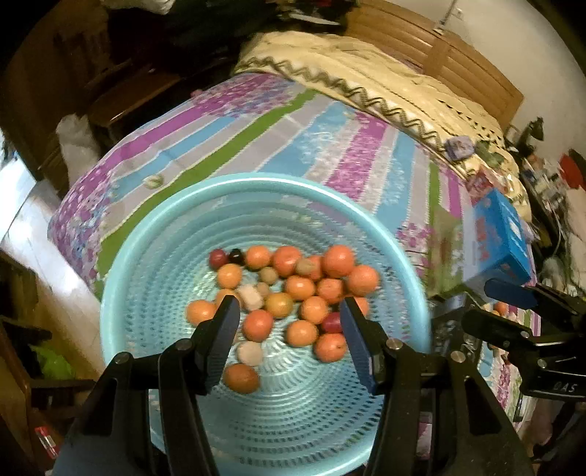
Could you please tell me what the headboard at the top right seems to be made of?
It seems to be made of wood.
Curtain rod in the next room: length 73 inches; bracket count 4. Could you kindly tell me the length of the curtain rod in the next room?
It is 73 inches.
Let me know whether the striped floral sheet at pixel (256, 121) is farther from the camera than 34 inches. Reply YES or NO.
NO
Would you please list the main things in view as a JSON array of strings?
["round basket", "orange and brown round items", "striped floral sheet", "cream quilt", "headboard", "blue box", "black gripper fingers"]
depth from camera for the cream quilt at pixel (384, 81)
The z-distance from the camera to the cream quilt at pixel (384, 81) is 28 inches.
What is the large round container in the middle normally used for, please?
It is normally used for holding or carrying things such as fruit, vegetables or laundry.
